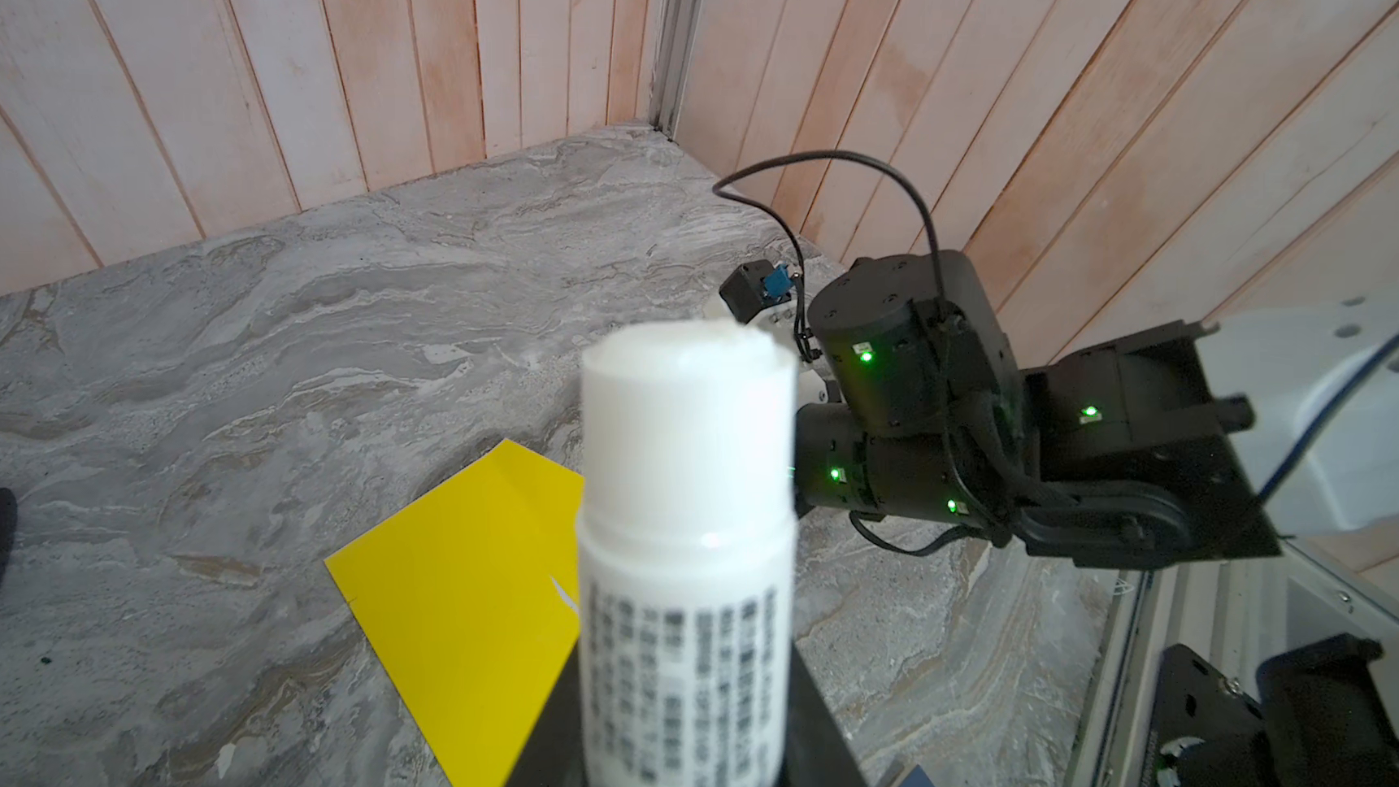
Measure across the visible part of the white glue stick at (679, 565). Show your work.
True span ≈ 2.3 cm
Edge pixels: (579, 565), (792, 565)
Span in pixels = 792 - 579 = 213 px
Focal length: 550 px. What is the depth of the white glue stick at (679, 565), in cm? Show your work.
Distance = focal length × true span / span in pixels = 550 × 2.3 / 213 = 5.9 cm
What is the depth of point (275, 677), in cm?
28.6
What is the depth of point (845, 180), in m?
0.682
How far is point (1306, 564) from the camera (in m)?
0.486
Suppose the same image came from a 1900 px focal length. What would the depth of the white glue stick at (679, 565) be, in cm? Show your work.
Distance = focal length × true span / span in pixels = 1900 × 2.3 / 213 = 20.5 cm
